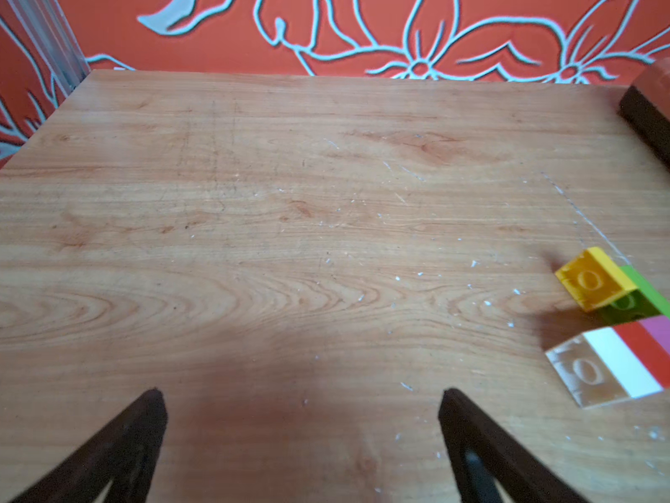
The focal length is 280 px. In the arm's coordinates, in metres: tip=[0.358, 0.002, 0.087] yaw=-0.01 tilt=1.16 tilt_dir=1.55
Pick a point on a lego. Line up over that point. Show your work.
Lego: pixel (593, 278)
Where the gripper would land: (298, 436)
Offset right in the image ≈ 0.202 m
Offset up in the image ≈ 0.082 m
Image right, in the arm's axes = (cos(yaw), sin(yaw)) = (cos(-0.01), sin(-0.01)) = (1.000, -0.010)
Image up, in the arm's axes = (-sin(yaw), cos(yaw)) = (0.010, 1.000)
Move = offset right × image right + offset up × image up = 0.202 × (1.000, -0.010) + 0.082 × (0.010, 1.000) = (0.203, 0.080) m
Target = tip + move = (0.358, 0.002) + (0.203, 0.080) = (0.561, 0.082) m
Length of the move = √(0.203² + 0.080²) = 0.218 m
Lined up to begin with (within 0.02 m)? 0.218 ≥ 0.02, so no
